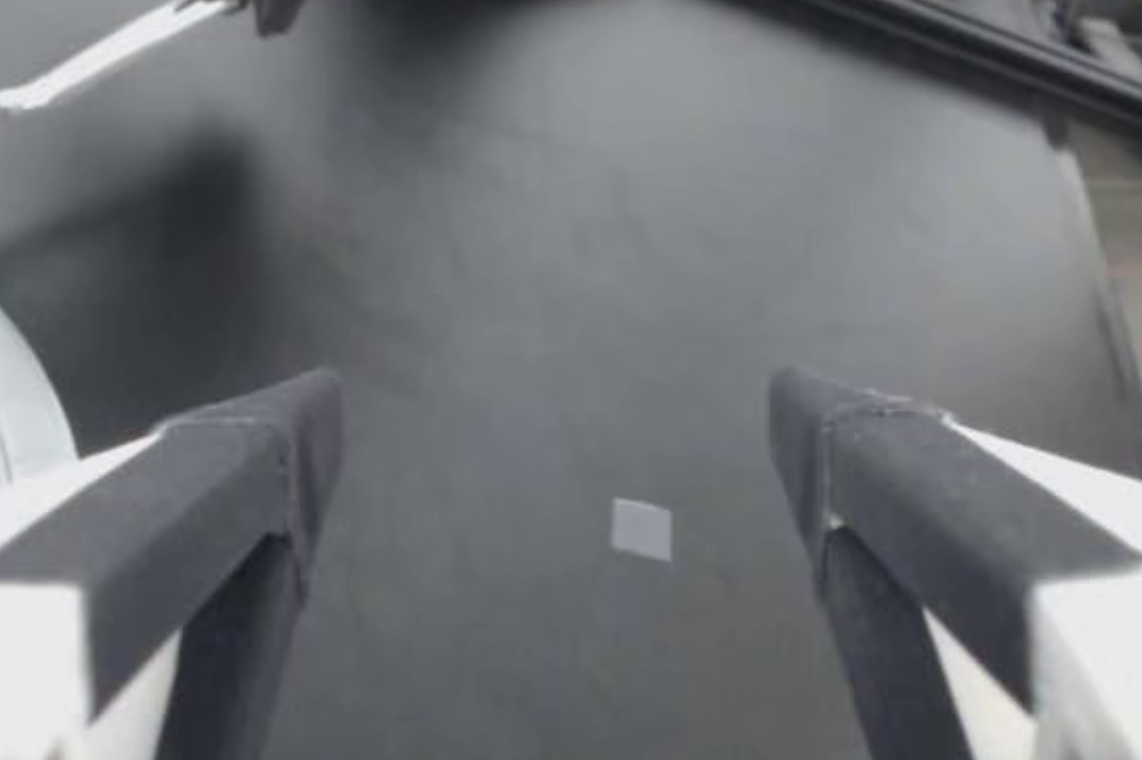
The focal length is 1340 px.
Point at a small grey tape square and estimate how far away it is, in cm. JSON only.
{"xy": [643, 528], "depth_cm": 40.8}
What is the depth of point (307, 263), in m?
0.429
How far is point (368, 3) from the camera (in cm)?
52.9
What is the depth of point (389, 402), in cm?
40.4
